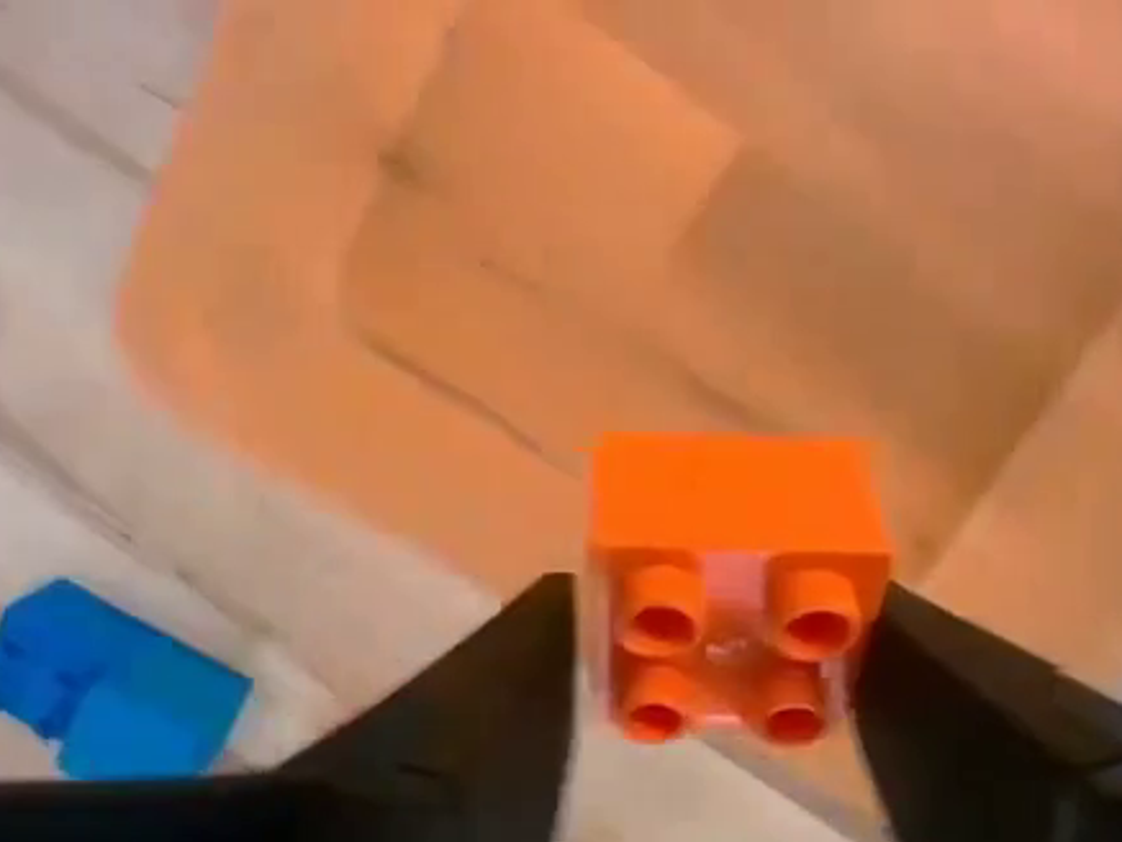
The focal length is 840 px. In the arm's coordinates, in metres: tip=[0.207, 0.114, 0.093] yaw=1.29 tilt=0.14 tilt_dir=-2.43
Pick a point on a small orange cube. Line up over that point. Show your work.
Small orange cube: at (730, 578)
Where the gripper would land: (720, 607)
Gap right in the image ~ 0.001 m
Gap up in the image ~ 0.014 m
Image right, in the arm's axes = (cos(yaw), sin(yaw)) = (cos(1.29), sin(1.29)) = (0.277, 0.961)
Image up, in the arm's axes = (-sin(yaw), cos(yaw)) = (-0.961, 0.277)
Move = gap right * image right + gap up * image up = 0.001 * (0.277, 0.961) + 0.014 * (-0.961, 0.277) = (-0.013, 0.005) m
Target = tip + move = (0.207, 0.114) + (-0.013, 0.005) = (0.194, 0.119) m
Distance to move = sqrt((-0.013)**2 + 0.005**2) = 0.014 m
Lined up before moving (within 0.02 m)? 0.014 < 0.02, so yes
